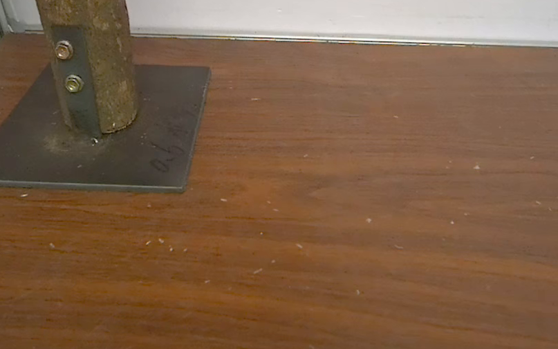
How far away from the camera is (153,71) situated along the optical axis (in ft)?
1.250

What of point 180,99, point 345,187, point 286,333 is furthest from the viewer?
point 180,99

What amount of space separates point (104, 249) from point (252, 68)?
0.198 metres

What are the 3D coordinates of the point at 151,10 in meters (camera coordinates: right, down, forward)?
(-0.132, -0.158, 0.457)

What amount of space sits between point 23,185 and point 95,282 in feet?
0.302

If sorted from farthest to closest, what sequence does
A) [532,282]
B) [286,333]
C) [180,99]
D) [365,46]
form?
[365,46] > [180,99] > [532,282] > [286,333]

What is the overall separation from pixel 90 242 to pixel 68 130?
0.328 ft

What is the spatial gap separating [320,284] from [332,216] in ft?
0.150

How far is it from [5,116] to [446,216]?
12.40 inches

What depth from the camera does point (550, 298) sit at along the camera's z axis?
24.6 centimetres

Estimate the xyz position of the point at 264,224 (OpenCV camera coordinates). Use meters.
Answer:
(-0.009, 0.025, 0.272)

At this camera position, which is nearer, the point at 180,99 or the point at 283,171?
the point at 283,171

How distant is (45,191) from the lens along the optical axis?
284 millimetres

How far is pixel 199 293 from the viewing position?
0.237 meters

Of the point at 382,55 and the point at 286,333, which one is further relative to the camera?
the point at 382,55

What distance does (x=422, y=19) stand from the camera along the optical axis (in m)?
0.463

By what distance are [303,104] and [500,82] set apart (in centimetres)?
16.8

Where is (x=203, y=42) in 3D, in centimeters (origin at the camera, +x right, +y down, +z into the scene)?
(-7.2, -11.7, 42.8)

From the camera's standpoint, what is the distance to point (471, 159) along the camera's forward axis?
1.053ft

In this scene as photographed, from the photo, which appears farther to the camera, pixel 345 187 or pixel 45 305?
pixel 345 187

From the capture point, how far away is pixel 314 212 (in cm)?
28.0

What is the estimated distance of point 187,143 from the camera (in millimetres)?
315

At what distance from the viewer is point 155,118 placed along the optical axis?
335 mm
